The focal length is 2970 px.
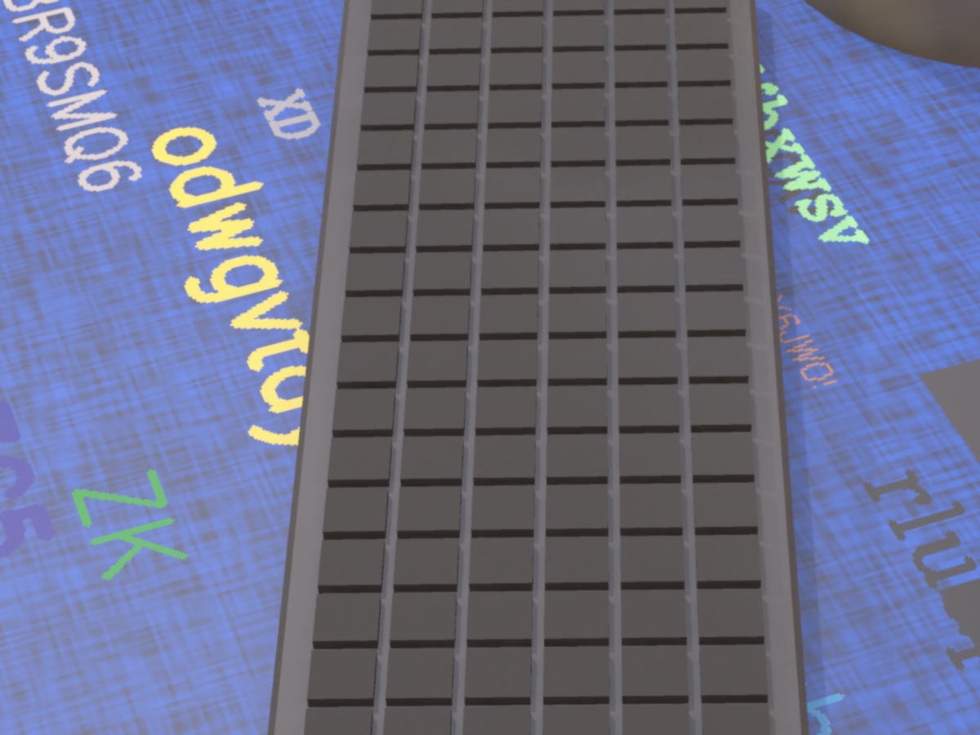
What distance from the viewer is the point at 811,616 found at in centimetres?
75.5

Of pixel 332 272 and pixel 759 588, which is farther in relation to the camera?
pixel 332 272

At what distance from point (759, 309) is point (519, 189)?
8.5 centimetres

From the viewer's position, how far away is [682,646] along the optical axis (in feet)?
2.382

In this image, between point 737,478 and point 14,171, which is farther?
point 14,171

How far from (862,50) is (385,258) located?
0.187 metres

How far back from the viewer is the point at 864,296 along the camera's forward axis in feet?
2.777

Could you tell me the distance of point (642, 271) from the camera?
832mm

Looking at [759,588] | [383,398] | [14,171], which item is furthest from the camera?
[14,171]

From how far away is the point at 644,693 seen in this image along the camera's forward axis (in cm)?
71.5

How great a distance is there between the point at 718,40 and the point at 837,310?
113 millimetres

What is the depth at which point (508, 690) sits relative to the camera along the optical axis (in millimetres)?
718

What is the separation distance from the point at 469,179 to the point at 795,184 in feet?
0.324

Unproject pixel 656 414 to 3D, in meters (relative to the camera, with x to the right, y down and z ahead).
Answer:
(0.044, 0.012, 0.788)

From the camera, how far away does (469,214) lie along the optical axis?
85.4cm

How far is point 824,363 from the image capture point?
826 mm

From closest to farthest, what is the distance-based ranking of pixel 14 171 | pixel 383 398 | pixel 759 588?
pixel 759 588, pixel 383 398, pixel 14 171

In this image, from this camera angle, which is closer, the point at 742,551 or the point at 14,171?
the point at 742,551

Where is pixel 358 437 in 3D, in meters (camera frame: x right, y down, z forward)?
(-0.035, 0.019, 0.790)

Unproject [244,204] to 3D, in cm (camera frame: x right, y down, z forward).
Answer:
(-7.3, -4.9, 88.9)

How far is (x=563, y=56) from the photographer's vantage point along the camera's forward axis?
909mm

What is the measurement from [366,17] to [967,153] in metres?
0.192

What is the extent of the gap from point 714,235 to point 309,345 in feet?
0.391
